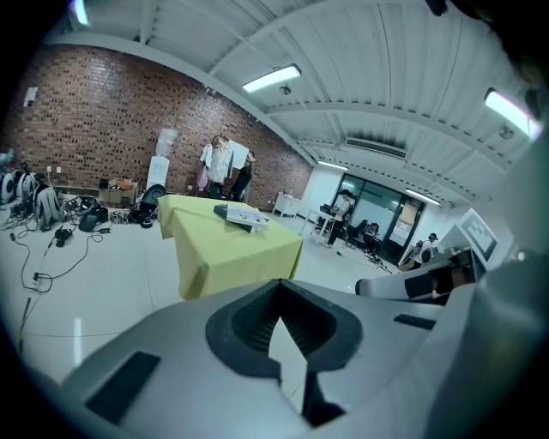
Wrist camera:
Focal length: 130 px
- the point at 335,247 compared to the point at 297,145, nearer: the point at 335,247
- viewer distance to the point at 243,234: 0.54 meters
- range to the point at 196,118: 1.89 meters
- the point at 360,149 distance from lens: 2.59 meters
